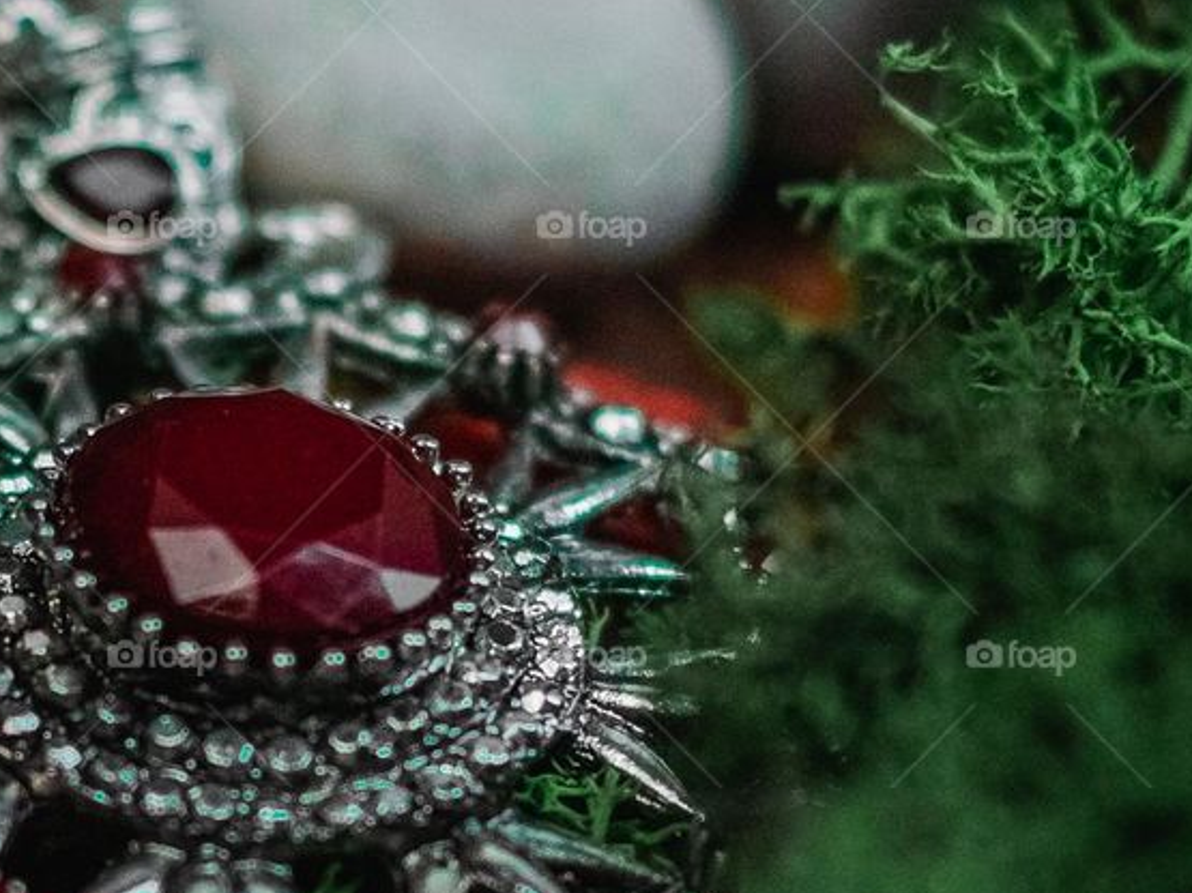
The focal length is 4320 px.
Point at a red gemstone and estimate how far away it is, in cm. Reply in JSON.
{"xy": [265, 520], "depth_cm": 16.4}
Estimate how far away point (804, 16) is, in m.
0.207
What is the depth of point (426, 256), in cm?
20.1
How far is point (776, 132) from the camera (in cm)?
20.9
